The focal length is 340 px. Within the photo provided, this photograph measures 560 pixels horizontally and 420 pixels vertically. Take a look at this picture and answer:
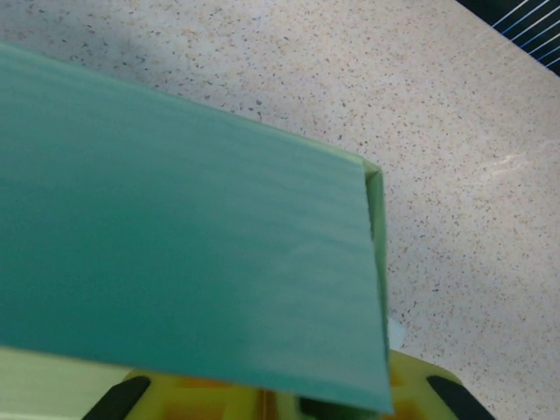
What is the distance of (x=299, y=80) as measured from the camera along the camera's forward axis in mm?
276

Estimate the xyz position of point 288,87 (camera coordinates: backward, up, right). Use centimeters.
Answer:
(-26.9, 9.9, 0.6)

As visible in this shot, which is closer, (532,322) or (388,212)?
(388,212)

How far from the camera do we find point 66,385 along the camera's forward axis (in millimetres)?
161

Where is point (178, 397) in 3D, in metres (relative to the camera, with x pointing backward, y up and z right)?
(-0.059, -0.032, -0.018)

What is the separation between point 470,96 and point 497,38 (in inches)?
4.85

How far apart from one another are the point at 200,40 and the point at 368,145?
6.10 inches

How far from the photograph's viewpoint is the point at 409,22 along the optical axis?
1.167 ft

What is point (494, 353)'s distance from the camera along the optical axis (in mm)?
294

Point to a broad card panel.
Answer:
(175, 245)

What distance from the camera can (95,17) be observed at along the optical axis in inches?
8.59

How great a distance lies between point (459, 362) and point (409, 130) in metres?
0.203

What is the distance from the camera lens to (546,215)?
0.376 m

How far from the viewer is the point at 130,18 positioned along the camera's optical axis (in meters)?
0.228

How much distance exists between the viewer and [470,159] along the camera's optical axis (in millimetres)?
343

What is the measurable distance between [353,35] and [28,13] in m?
0.249

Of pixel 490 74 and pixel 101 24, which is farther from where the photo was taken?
pixel 490 74

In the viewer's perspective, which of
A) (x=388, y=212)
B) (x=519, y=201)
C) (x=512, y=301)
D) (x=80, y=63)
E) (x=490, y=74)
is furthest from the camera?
(x=490, y=74)
